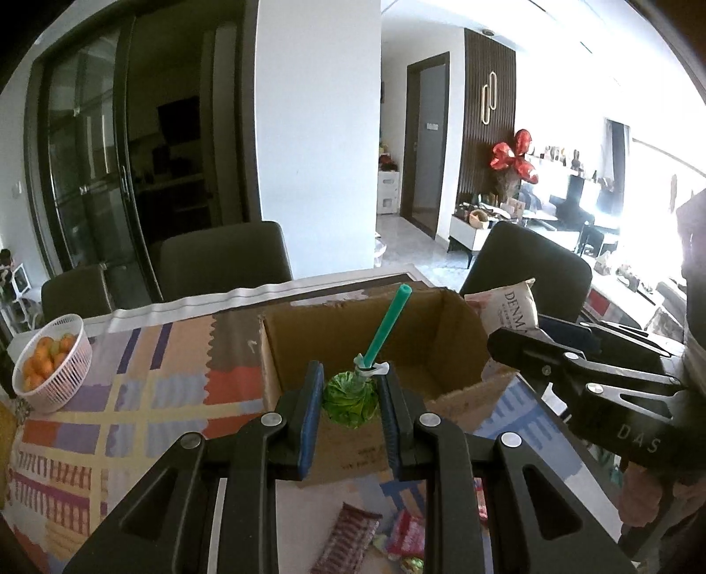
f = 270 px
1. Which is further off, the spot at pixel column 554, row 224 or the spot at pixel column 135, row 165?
The spot at pixel column 554, row 224
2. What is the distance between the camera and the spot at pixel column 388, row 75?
About 9.3 ft
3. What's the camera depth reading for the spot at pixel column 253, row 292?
About 2.0 ft
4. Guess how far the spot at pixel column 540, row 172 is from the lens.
About 7.8 ft
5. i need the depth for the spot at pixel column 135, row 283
About 4.3 ft
